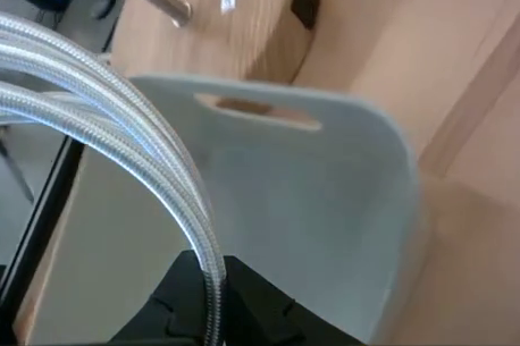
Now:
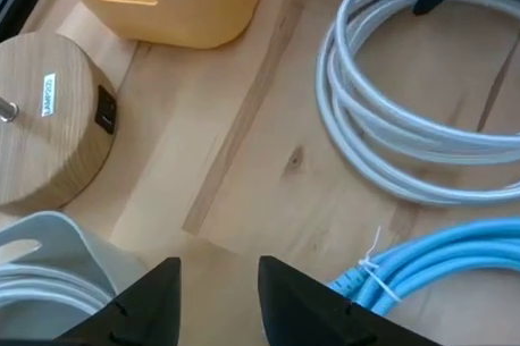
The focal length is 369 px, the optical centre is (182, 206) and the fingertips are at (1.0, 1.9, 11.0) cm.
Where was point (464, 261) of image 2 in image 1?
out of view
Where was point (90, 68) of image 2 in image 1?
out of view
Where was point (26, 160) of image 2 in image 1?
[200, 69]
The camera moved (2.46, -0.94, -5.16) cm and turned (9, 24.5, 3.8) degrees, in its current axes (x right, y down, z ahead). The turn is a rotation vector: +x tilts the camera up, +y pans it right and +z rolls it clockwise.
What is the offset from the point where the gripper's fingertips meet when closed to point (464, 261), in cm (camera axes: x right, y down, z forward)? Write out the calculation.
In image 1: out of view, so can't triangulate
Depth by eye ≈ 17.0 cm
Right of the camera ≈ 13.2 cm
Down from the camera ≈ 2.6 cm
Offset = (right, down, depth) - fingertips = (13.2, 2.6, 17.0) - (1.0, 1.9, 11.0) = (12.2, 0.7, 6.0) cm
Is that point where the fingertips would close? no
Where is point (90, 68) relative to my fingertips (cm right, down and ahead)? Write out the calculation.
In image 1: out of view, so can't triangulate
Depth by eye ≈ 25.4 cm
Right of the camera = (x - centre x) × depth / focal length = (90 - 182) × 25.4 / 369 = -6.3 cm
Down from the camera = (y - centre y) × depth / focal length = (68 - 206) × 25.4 / 369 = -9.5 cm
Offset = (right, down, depth) - fingertips = (-6.3, -9.5, 25.4) - (1.0, 1.9, 11.0) = (-7.3, -11.4, 14.4) cm
Is that point where the fingertips would close? no
